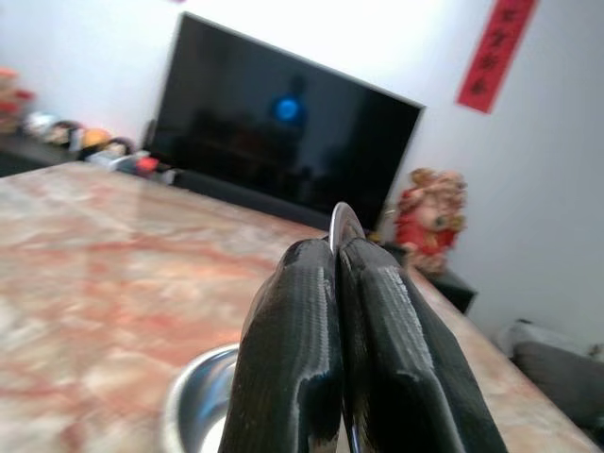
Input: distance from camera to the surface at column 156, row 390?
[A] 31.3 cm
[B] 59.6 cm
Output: [A] 31.3 cm
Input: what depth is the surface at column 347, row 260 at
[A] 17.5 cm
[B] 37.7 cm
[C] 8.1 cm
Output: [C] 8.1 cm
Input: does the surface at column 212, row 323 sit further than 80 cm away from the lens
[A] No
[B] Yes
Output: [A] No
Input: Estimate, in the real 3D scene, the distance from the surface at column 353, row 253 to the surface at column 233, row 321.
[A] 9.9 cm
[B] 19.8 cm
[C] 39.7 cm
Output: [C] 39.7 cm
